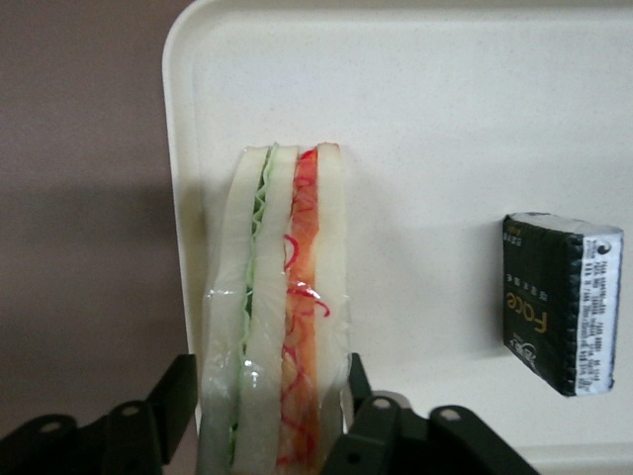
To touch the tray located at (471, 113), the robot must shift its gripper 9.0 cm to the right, 11.1 cm up and 5.0 cm forward.
